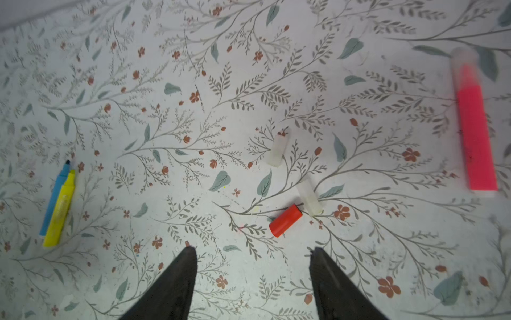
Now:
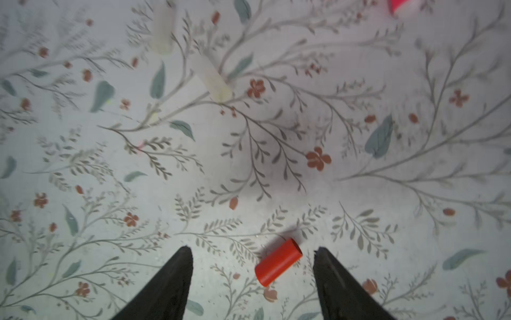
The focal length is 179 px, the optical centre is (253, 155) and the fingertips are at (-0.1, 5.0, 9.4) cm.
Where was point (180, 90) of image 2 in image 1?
[280, 194]
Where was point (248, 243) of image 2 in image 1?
out of view
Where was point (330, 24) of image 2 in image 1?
[412, 181]
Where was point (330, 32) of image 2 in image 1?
[411, 187]
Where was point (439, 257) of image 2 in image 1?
out of view
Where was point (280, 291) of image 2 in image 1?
out of view
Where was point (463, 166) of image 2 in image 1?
out of view
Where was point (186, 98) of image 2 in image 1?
[284, 202]
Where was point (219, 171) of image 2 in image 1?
[301, 268]
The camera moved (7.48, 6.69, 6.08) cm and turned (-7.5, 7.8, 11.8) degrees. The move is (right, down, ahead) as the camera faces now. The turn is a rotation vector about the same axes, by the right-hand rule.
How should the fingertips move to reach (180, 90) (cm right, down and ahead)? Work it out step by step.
Same point in image 1: (280, 194)
Lens distortion: small
Without the rotation = (280, 194) rotated by (7.5, -7.8, -11.8) degrees = (260, 166)
Parallax in x = 260 - 180 = 80 px
Pixels from centre = 260 - 253 = 7 px
Depth = (focal length · move right - pixels from centre · move ahead) / parallax = (179 · 7.48 - 7 · 6.08) / 80 = (1338.92 - 42.56) / 80 = 1296.36 / 80 = 16.2 cm
Right of the camera ≈ -6.7 cm
Down from the camera ≈ -5.5 cm
Offset = (right, down, depth) - fingertips = (-6.7, -5.5, 16.2) - (-0.1, 5.0, 9.4) = (-6.6, -10.5, 6.8) cm
Would the fingertips close on that exact spot? no
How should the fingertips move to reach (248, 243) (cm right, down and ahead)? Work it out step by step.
Same point in image 1: out of view, so can't triangulate
Estimated depth ≈ 15.6 cm
Right of the camera ≈ -0.4 cm
Down from the camera ≈ 7.2 cm
Offset = (right, down, depth) - fingertips = (-0.4, 7.2, 15.6) - (-0.1, 5.0, 9.4) = (-0.3, 2.2, 6.2) cm
Would the fingertips close on that exact spot? no
